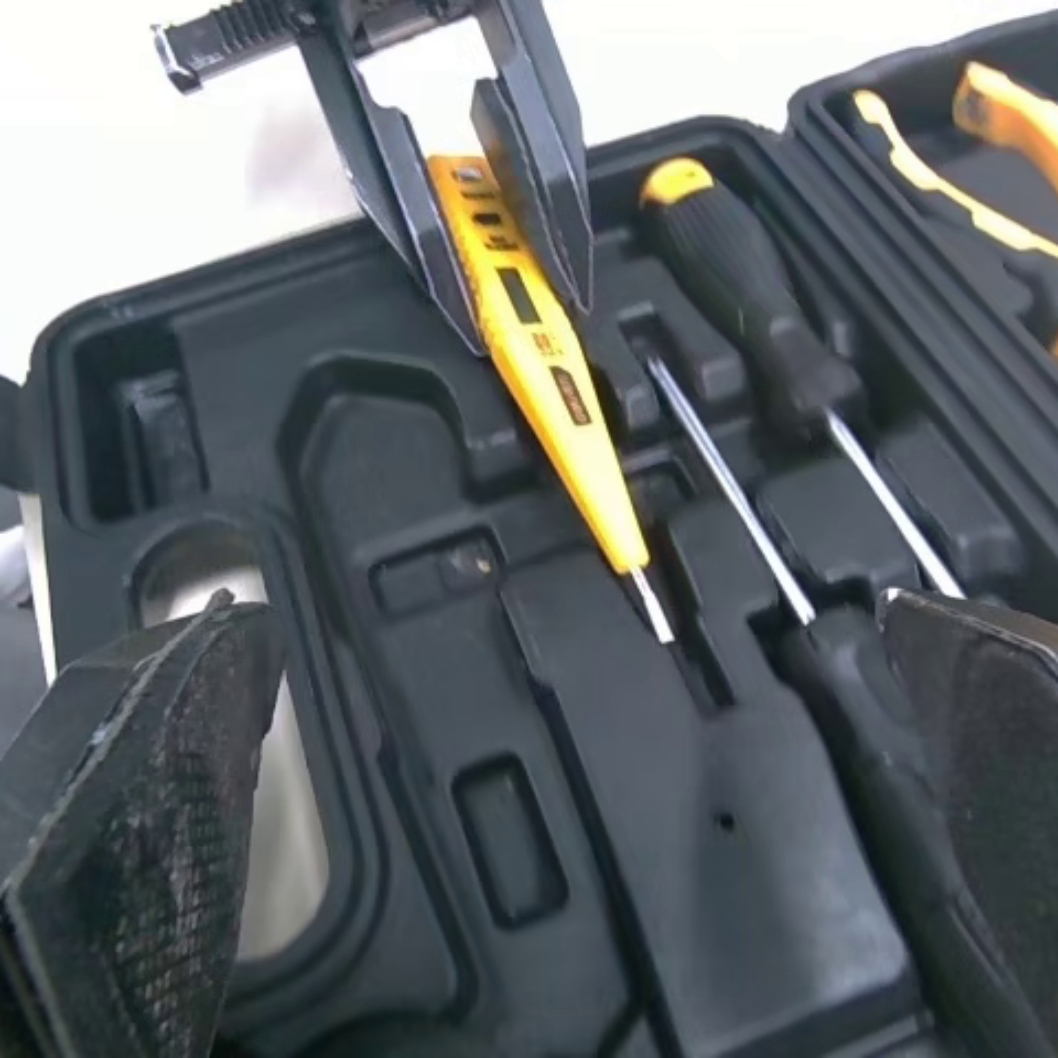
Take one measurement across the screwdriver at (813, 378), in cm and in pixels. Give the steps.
Physical size ≈ 1.9 cm
Endpoints: (767, 409), (843, 360)
Size in the image = √((843 - 767)² + (409 - 360)²) = 90 px
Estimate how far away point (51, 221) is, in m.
0.270
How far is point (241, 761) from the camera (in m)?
0.087
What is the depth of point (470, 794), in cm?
16.2
